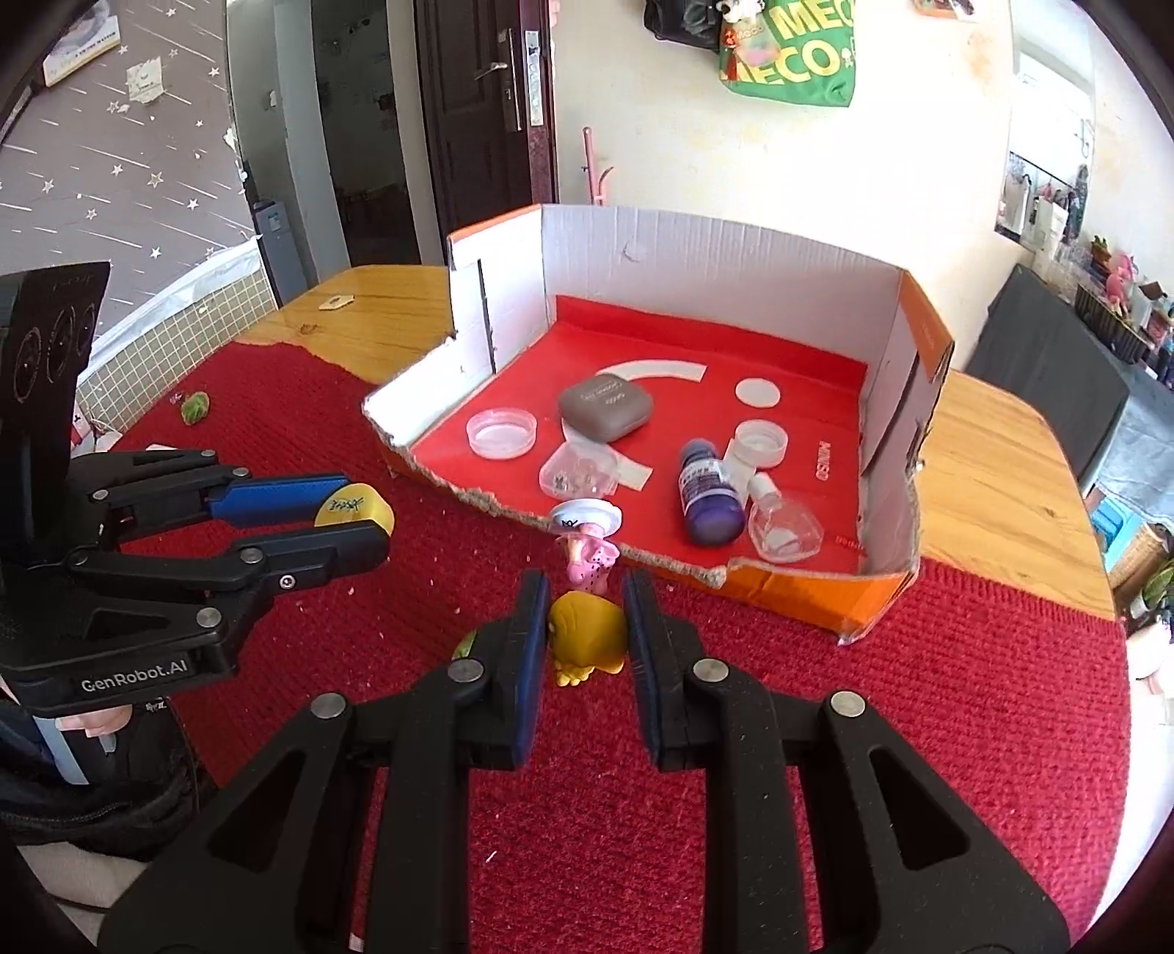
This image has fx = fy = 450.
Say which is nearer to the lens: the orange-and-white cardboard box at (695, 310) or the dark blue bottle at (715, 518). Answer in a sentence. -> Pretty sure it's the dark blue bottle.
